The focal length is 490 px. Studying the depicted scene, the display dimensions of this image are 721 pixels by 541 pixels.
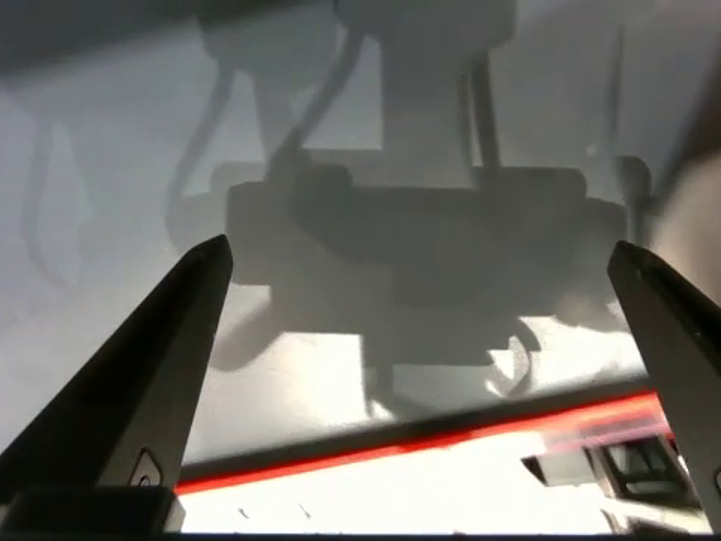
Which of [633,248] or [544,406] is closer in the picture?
[633,248]

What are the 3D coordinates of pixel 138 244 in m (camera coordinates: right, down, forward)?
(-0.068, -0.008, 0.156)

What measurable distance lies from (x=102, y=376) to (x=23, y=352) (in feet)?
0.335

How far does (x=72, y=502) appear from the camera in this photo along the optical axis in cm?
6.3

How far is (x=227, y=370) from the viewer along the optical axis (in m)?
0.164

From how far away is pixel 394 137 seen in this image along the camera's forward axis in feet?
0.473

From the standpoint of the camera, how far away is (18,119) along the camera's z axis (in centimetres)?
15.2

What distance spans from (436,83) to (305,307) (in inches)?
3.05

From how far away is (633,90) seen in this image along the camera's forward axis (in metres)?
0.137

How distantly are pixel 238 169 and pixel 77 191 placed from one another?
0.050 m

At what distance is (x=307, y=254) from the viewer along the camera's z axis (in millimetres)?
155

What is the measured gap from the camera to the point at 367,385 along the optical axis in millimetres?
165

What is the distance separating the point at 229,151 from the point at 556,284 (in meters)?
0.107

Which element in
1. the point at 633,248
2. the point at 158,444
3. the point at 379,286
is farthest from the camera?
the point at 379,286

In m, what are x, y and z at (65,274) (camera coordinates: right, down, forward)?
(-0.093, 0.001, 0.160)

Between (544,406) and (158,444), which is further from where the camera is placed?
(544,406)

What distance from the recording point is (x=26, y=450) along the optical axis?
7.4 centimetres

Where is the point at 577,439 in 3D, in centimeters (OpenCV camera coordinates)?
(7.2, 5.6, 16.2)

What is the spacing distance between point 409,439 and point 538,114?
111mm

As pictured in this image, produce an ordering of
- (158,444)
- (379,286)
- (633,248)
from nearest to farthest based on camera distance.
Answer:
(158,444), (633,248), (379,286)

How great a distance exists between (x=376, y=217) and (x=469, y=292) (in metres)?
0.037

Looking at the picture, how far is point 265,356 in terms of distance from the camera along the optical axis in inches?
6.44

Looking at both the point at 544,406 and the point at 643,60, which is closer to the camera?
the point at 643,60
